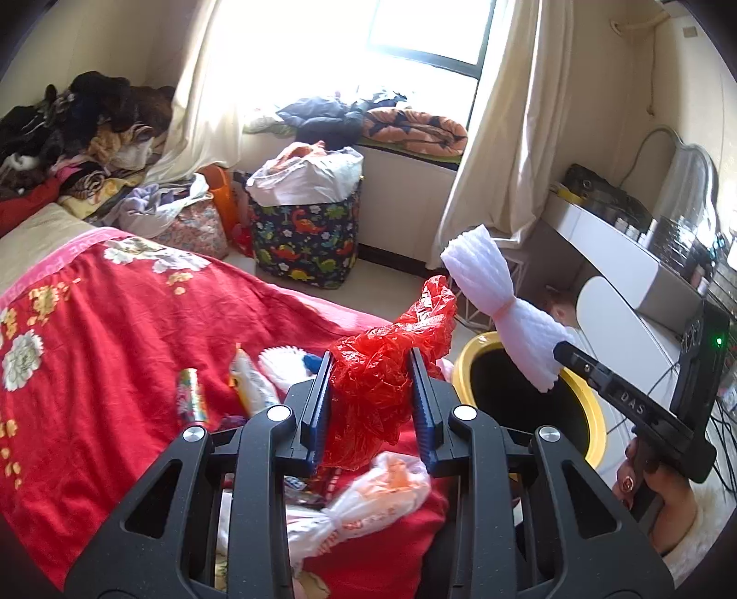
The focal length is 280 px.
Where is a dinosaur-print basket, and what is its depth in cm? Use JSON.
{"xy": [311, 244], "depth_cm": 115.6}
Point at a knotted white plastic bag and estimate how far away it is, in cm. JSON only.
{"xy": [528, 331], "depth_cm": 19.9}
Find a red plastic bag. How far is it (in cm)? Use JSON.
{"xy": [369, 377], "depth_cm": 10.2}
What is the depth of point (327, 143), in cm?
123.7
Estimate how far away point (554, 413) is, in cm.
37.2
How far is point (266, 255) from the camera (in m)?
1.248
